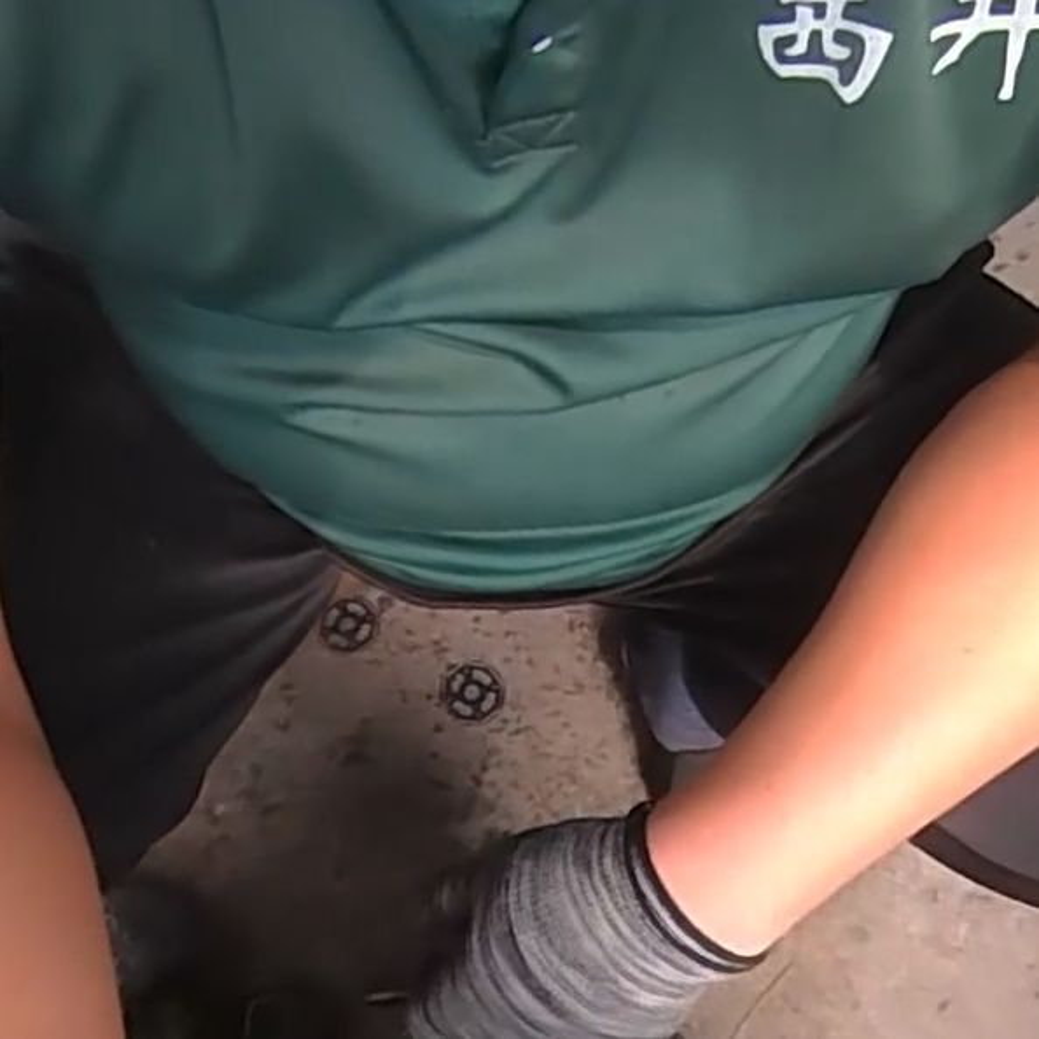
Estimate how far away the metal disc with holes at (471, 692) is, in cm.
83.4
